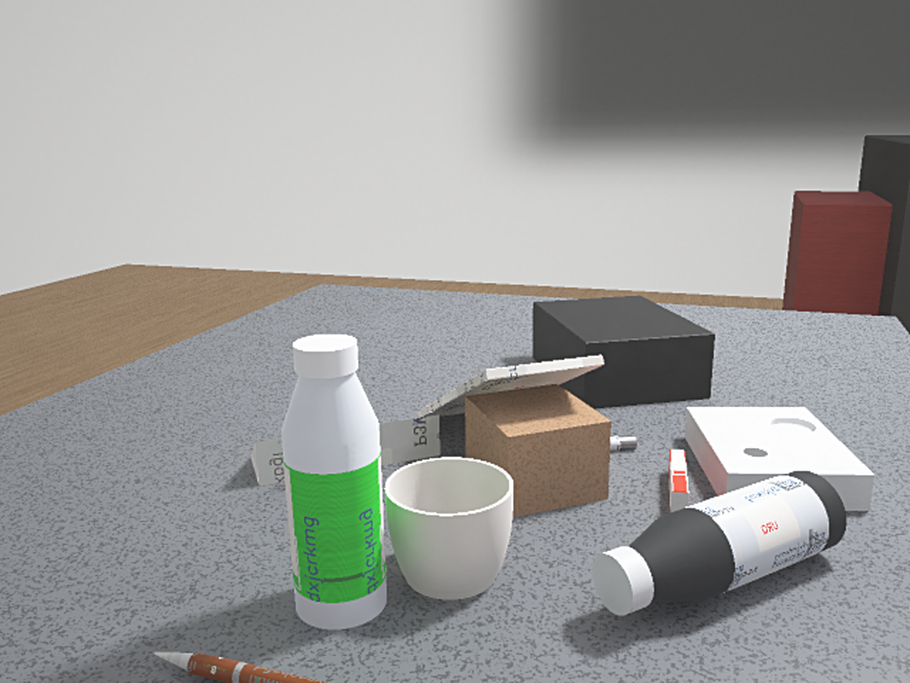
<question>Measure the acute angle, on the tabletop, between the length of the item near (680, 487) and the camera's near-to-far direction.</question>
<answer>14°.</answer>
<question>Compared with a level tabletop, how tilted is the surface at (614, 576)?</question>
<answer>90°.</answer>
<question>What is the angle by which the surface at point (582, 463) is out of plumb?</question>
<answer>0°.</answer>
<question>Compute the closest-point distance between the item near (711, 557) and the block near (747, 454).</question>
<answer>2.3 cm.</answer>
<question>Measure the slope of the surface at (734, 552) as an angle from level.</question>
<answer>66°.</answer>
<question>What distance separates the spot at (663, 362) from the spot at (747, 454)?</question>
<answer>15.5 cm.</answer>
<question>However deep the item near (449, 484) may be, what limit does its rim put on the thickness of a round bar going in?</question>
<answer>6.5 cm.</answer>
